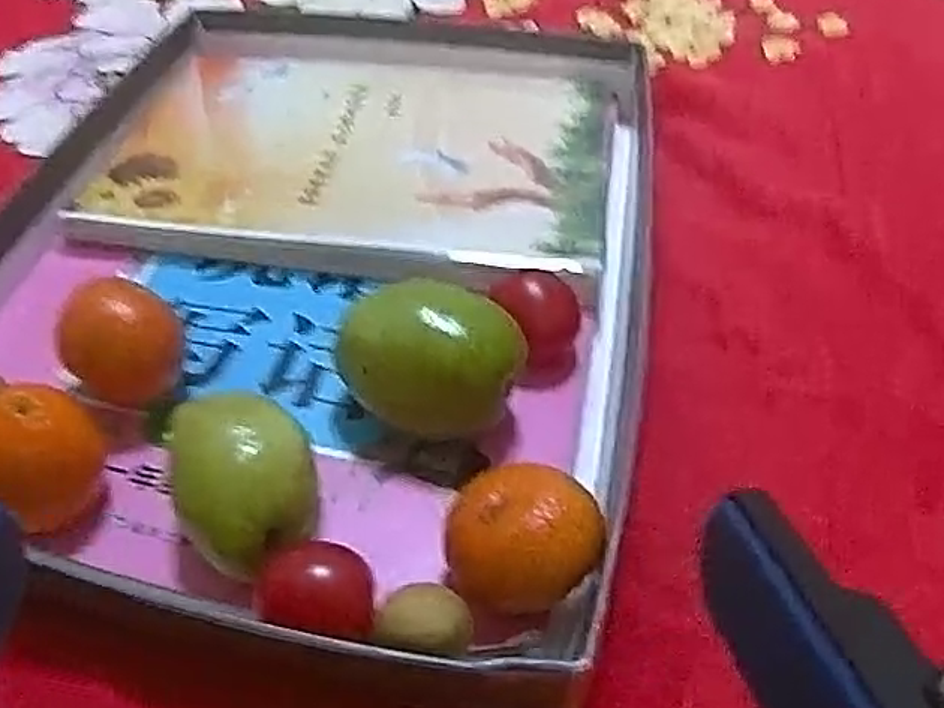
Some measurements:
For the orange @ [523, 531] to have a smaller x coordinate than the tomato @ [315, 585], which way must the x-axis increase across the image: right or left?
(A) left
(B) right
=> A
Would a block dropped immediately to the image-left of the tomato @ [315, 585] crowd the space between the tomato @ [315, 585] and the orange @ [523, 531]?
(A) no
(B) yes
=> A
